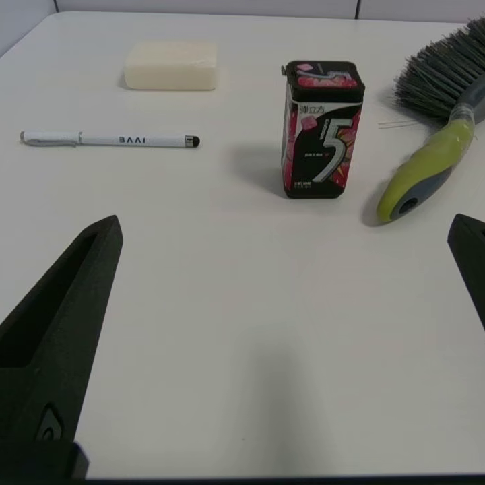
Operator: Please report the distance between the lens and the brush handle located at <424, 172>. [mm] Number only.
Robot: 277
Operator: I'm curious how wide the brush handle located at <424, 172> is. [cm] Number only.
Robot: 2.7
